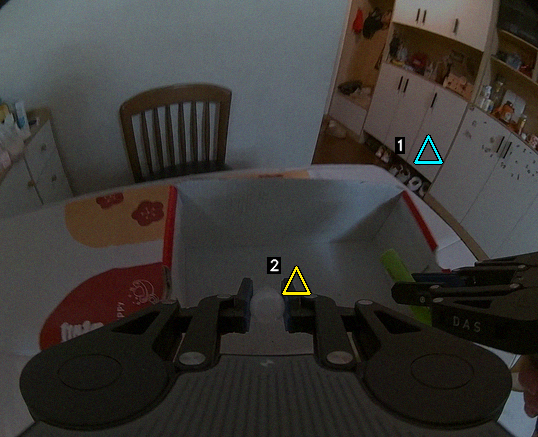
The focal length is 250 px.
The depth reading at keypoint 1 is 175 cm.
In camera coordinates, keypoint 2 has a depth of 30 cm.
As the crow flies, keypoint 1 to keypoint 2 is 209 cm.
